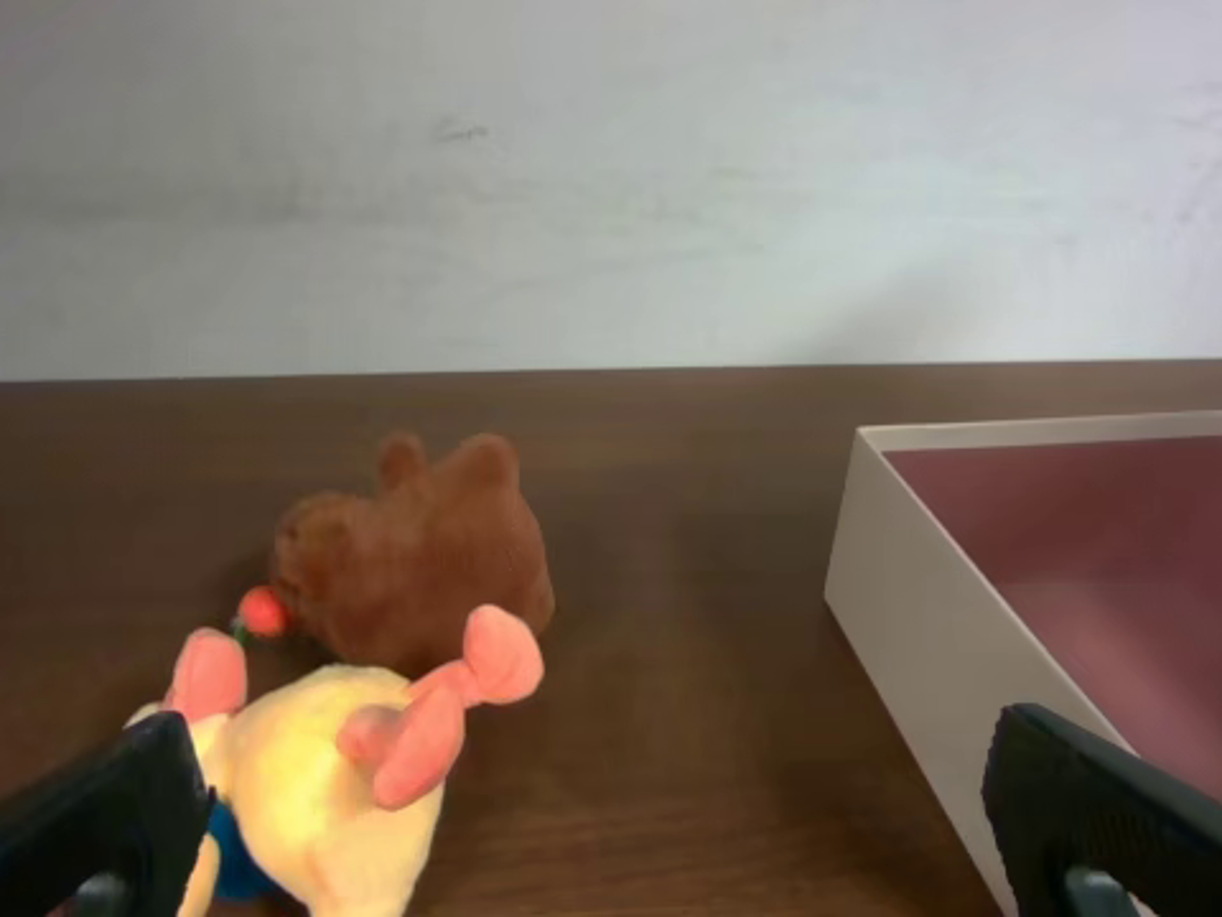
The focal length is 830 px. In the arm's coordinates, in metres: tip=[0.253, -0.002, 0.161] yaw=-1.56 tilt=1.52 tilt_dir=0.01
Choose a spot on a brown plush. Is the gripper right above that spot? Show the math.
Brown plush: at (400, 559)
Spot straight below the gripper: below the picture
Gap right in the picture ≈ -0.076 m
Gap up in the picture ≈ 0.197 m
Picture right, in the arm's axes = (cos(yaw), sin(yaw)) = (cos(-1.56), sin(-1.56)) = (0.011, -1.000)
Picture up, in the arm's axes = (-sin(yaw), cos(yaw)) = (1.000, 0.011)
Move = gap right · picture right + gap up · picture up = -0.076 · (0.011, -1.000) + 0.197 · (1.000, 0.011) = (0.196, 0.078) m
New position = tip + move = (0.253, -0.002) + (0.196, 0.078) = (0.449, 0.076) m
Length of the move = √(0.196² + 0.078²) = 0.211 m
Lined up (within 0.02 m)? 0.211 ≥ 0.02, so no
